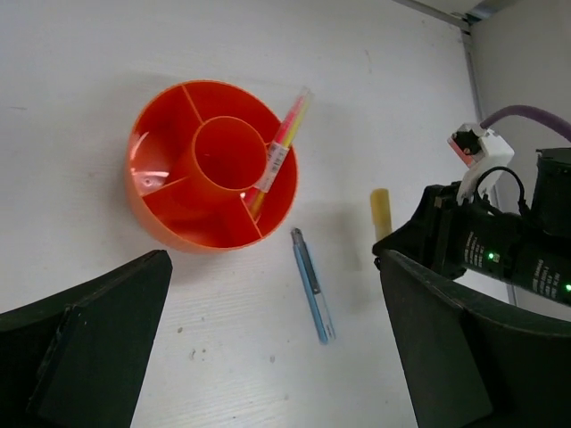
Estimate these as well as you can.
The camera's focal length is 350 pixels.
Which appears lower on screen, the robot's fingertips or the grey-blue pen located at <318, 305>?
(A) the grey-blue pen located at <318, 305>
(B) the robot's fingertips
A
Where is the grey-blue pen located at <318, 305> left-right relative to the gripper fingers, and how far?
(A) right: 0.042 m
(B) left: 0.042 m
A
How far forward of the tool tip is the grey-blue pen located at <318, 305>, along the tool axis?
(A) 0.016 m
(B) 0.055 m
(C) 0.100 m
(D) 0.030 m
C
